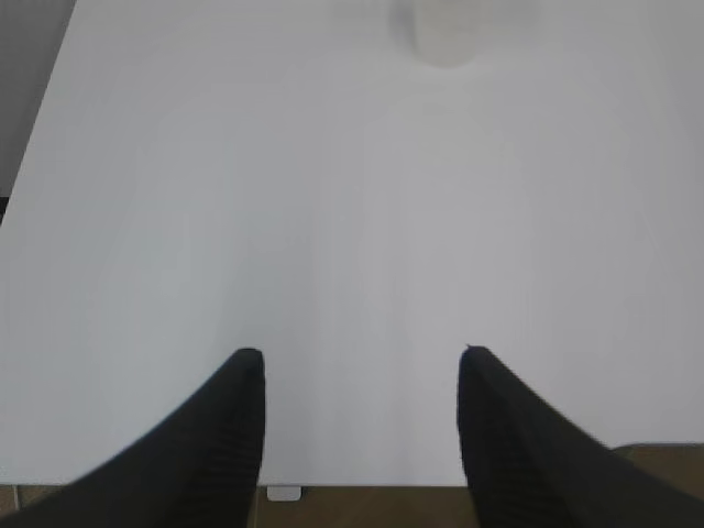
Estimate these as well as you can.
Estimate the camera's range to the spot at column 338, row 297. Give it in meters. 0.387 m
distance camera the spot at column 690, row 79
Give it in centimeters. 45.6 cm
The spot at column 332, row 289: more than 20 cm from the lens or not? yes
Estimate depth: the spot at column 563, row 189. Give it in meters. 0.417 m
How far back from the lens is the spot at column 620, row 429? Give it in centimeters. 33.4 cm
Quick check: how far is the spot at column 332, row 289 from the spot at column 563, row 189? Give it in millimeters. 193 mm
